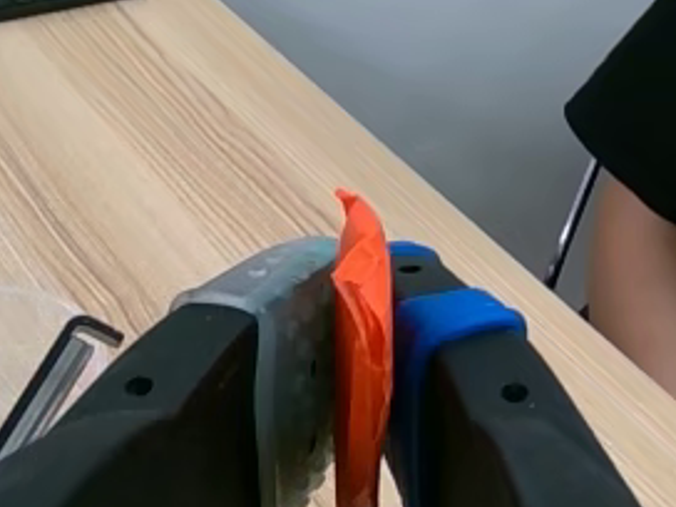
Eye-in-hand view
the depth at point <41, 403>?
248 millimeters
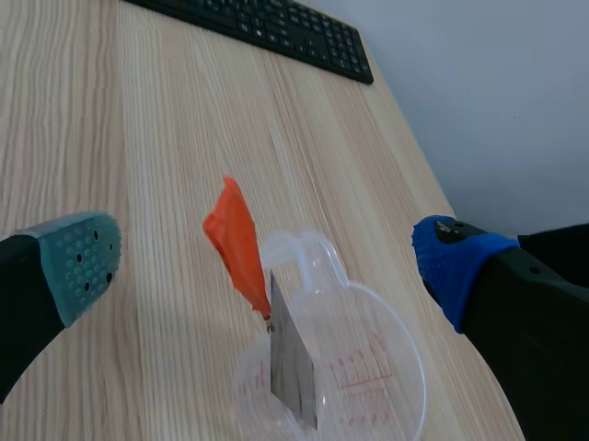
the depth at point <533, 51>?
550 millimeters
